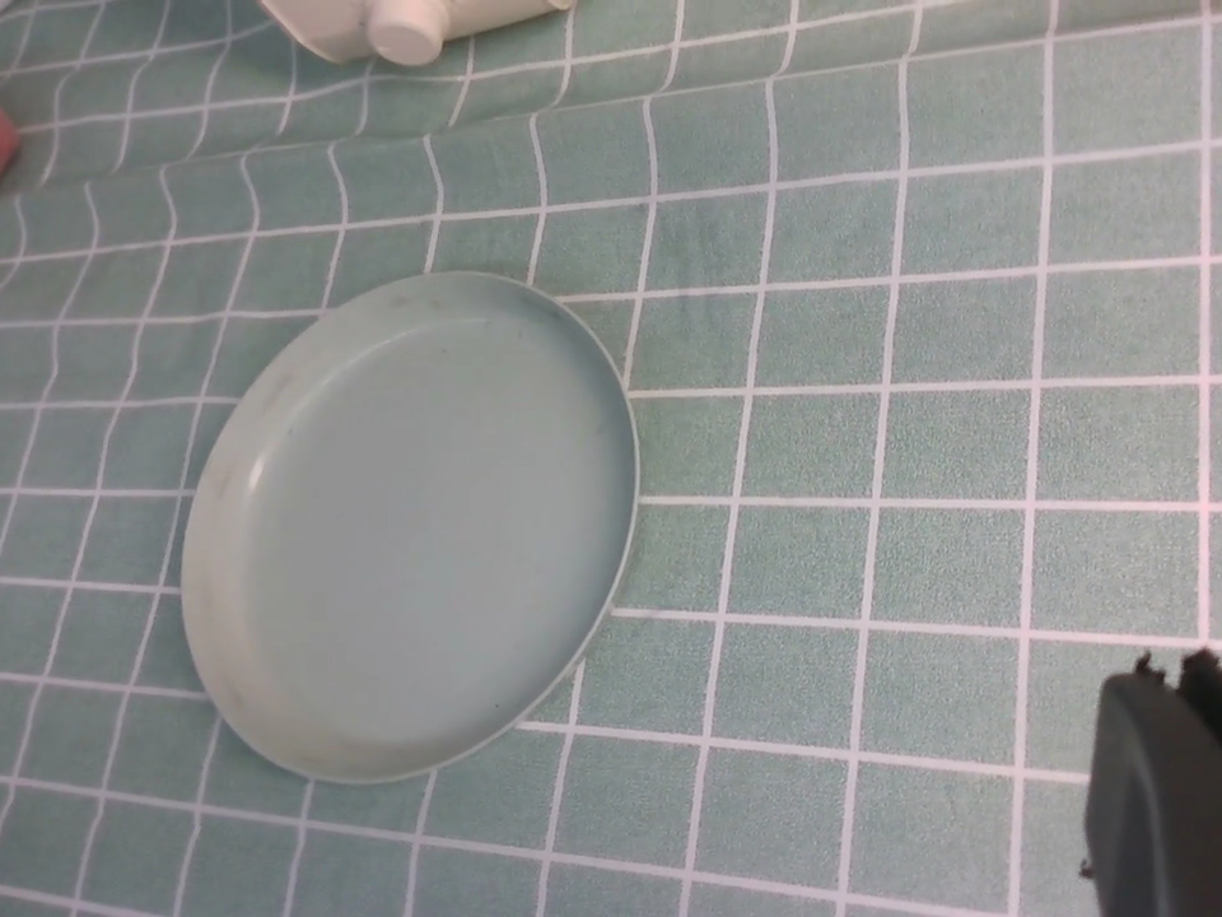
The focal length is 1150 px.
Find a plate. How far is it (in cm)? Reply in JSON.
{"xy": [414, 522], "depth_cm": 44.3}
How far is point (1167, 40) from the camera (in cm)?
38.5
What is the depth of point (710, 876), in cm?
35.8
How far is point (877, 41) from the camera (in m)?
0.438
